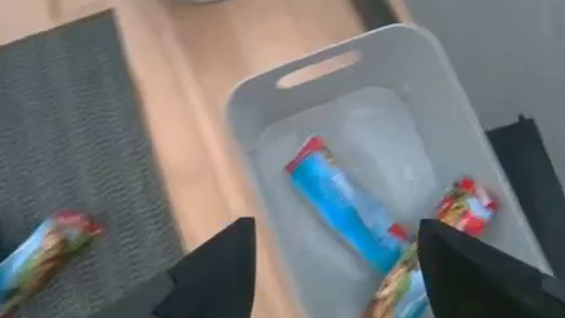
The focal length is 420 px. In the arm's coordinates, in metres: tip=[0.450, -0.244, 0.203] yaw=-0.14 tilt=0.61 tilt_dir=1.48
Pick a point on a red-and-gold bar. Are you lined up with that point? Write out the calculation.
Red-and-gold bar: at (425, 277)
Spot straight below the gripper: (317, 265)
Gap right in the picture ~ 0.021 m
Gap up in the picture ~ -0.009 m
Picture right, in the arm's axes = (cos(yaw), sin(yaw)) = (cos(-0.14), sin(-0.14)) = (0.990, -0.140)
Picture up, in the arm's axes = (-sin(yaw), cos(yaw)) = (0.140, 0.990)
Move = gap right * picture right + gap up * picture up = 0.021 * (0.990, -0.140) + (-0.009) * (0.140, 0.990) = (0.020, -0.012) m
New position = tip + move = (0.450, -0.244) + (0.020, -0.012) = (0.470, -0.256) m
Distance to move = sqrt(0.020**2 + (-0.012)**2) = 0.023 m
Lined up (within 0.02 m)? 0.023 >= 0.02, so no
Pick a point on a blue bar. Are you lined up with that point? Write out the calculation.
Blue bar: at (344, 209)
Spot straight below the gripper: (317, 265)
Gap right in the picture ~ 0.019 m
Gap up in the picture ~ 0.037 m
Picture right, in the arm's axes = (cos(yaw), sin(yaw)) = (cos(-0.14), sin(-0.14)) = (0.990, -0.140)
Picture up, in the arm's axes = (-sin(yaw), cos(yaw)) = (0.140, 0.990)
Move = gap right * picture right + gap up * picture up = 0.019 * (0.990, -0.140) + 0.037 * (0.140, 0.990) = (0.024, 0.034) m
New position = tip + move = (0.450, -0.244) + (0.024, 0.034) = (0.474, -0.210) m
Distance to move = sqrt(0.024**2 + 0.034**2) = 0.042 m
Lined up (within 0.02 m)? 0.042 >= 0.02, so no
